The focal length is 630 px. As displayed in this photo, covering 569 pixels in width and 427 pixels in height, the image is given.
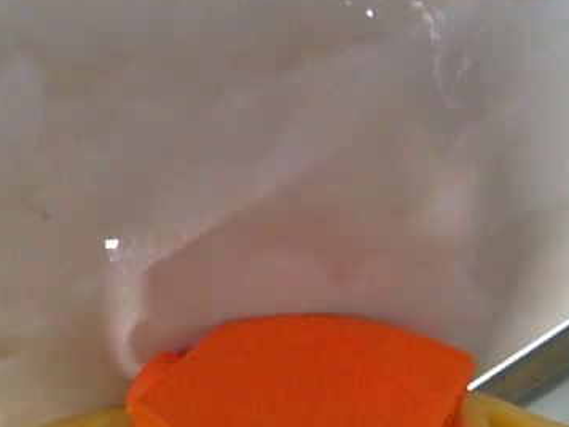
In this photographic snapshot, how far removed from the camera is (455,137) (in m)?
0.069

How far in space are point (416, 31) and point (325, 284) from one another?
33mm

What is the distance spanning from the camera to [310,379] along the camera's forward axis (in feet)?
0.258

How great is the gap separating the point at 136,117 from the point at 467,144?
36mm

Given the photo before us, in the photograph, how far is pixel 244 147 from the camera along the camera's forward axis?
0.214 ft

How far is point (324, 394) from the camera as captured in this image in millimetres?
78

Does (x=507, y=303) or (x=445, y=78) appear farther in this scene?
(x=507, y=303)

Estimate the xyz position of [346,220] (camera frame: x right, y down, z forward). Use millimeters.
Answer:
(7, 1, 74)

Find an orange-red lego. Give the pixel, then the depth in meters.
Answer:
[306, 400], 0.077 meters

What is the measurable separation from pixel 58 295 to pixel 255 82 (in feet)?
0.113

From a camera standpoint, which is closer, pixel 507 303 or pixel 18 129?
pixel 18 129

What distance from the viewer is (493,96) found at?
6.7cm

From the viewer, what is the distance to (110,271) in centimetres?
7.2

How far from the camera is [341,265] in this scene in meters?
0.078

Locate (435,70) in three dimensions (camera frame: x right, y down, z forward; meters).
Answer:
(0.015, -0.015, 0.064)

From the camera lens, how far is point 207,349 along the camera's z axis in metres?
0.080
